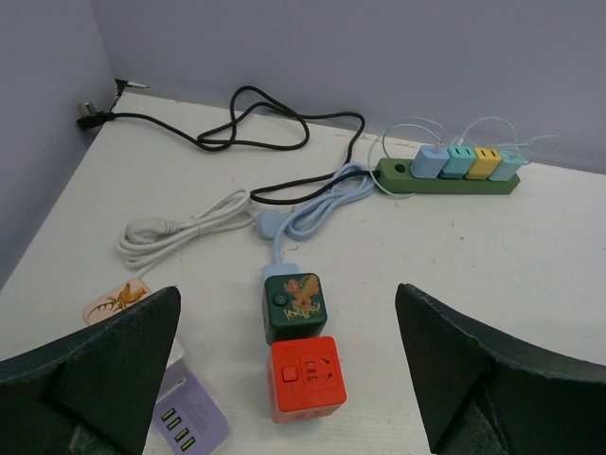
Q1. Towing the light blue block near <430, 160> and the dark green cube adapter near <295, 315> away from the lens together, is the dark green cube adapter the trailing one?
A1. yes

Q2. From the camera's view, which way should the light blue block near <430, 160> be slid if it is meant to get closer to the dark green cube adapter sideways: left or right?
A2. left

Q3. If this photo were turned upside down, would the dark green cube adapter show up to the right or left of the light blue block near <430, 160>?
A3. right

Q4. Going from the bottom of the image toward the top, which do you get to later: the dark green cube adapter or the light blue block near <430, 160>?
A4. the light blue block

